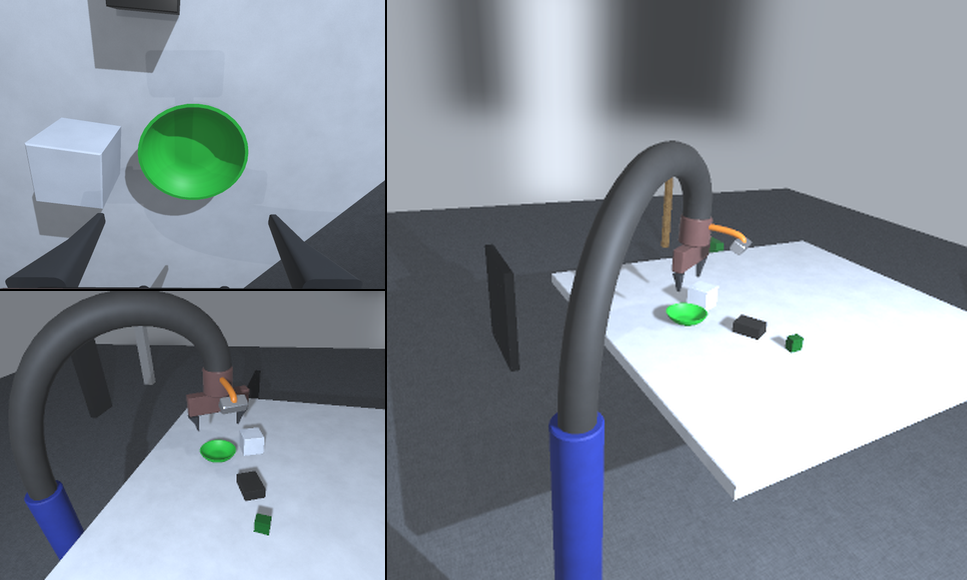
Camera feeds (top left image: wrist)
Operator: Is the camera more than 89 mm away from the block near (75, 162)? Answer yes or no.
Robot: yes
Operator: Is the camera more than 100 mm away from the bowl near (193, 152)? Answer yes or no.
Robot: yes
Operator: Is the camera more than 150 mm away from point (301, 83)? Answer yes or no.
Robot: yes
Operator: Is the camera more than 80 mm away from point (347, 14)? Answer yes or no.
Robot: yes
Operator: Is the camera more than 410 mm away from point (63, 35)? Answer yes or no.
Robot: no
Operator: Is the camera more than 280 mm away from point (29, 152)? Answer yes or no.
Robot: no
